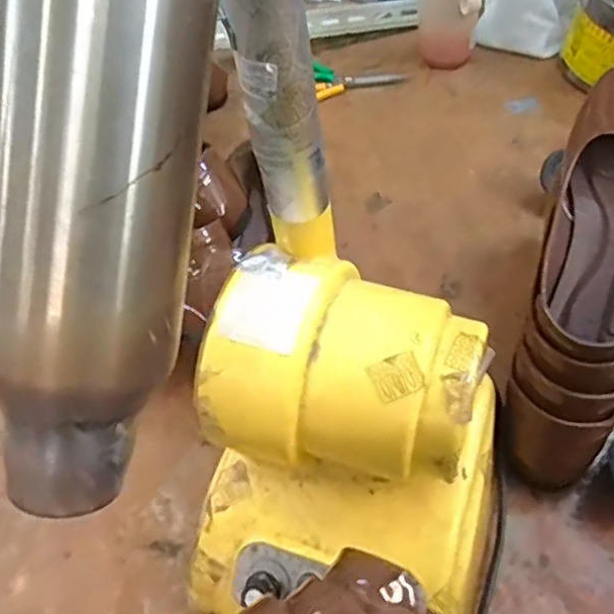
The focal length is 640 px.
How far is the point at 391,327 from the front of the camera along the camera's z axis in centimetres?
34.7

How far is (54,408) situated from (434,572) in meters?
0.288

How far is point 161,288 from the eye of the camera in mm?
197

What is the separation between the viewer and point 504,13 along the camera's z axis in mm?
767

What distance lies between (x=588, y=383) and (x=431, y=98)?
0.458m

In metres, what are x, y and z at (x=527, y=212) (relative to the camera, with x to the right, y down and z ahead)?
(0.226, -0.096, 0.635)

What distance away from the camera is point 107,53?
175mm

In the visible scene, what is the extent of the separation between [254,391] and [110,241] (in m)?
0.181

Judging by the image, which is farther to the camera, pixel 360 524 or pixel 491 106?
pixel 491 106

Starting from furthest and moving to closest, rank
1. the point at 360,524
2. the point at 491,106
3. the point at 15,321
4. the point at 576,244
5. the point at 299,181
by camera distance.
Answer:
the point at 491,106 → the point at 576,244 → the point at 360,524 → the point at 299,181 → the point at 15,321

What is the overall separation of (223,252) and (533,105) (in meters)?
0.443

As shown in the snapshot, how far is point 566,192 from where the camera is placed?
0.488 metres

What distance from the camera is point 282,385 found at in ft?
1.140

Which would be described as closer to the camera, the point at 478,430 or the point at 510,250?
the point at 478,430

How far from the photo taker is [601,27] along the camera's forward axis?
2.193ft

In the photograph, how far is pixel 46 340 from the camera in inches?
7.22

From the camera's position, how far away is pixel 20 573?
0.501 metres

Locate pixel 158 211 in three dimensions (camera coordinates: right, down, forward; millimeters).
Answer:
(-43, -28, 189)

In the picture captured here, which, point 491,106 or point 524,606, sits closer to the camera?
point 524,606

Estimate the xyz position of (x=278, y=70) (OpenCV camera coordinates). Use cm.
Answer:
(-1.2, -10.2, 27.2)

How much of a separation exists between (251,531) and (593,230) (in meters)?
0.331

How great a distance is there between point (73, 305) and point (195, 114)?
64 millimetres

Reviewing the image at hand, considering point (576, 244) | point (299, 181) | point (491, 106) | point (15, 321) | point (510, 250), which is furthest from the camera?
point (491, 106)
